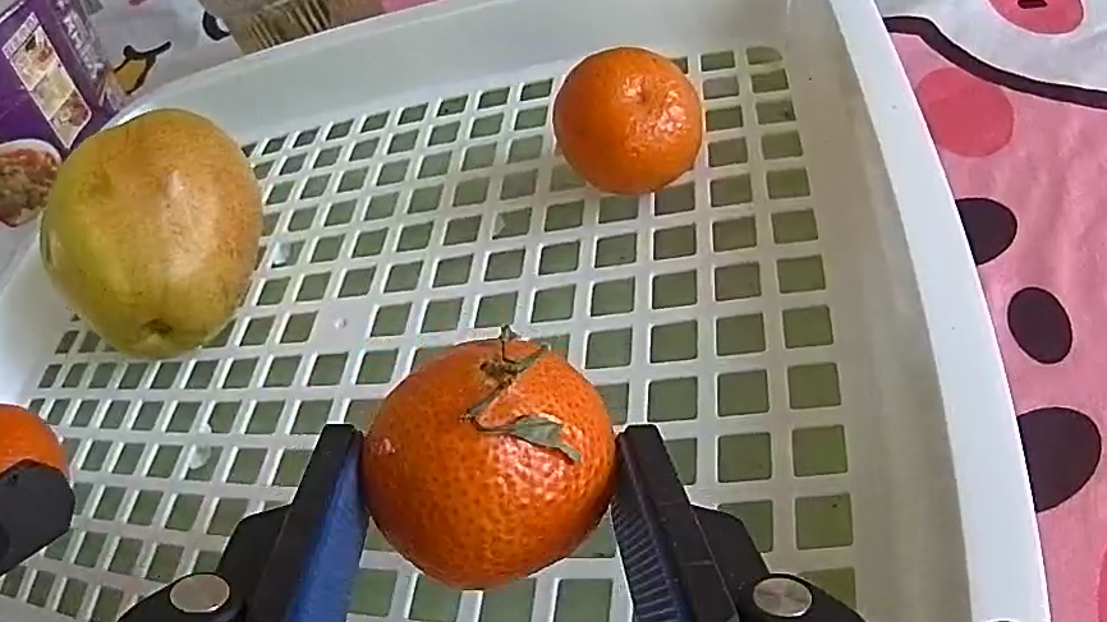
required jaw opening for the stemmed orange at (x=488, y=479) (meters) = 0.037
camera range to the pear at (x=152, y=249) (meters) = 0.200
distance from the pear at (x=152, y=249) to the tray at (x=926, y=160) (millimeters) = 193
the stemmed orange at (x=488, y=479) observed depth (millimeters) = 99
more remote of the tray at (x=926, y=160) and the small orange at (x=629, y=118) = small orange
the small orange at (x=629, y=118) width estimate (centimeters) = 4.0
